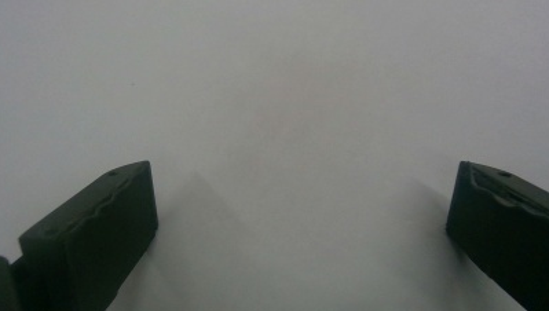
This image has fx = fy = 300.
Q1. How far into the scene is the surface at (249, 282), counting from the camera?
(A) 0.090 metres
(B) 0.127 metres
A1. A

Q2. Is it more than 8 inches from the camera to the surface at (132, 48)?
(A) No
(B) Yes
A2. A

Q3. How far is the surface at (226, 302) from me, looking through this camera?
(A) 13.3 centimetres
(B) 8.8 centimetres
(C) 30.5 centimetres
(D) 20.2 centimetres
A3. B

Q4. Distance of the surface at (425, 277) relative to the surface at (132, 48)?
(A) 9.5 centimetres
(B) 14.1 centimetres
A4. B

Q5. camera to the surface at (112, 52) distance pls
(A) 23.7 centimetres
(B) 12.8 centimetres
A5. B

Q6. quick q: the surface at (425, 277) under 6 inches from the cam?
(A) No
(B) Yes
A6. B

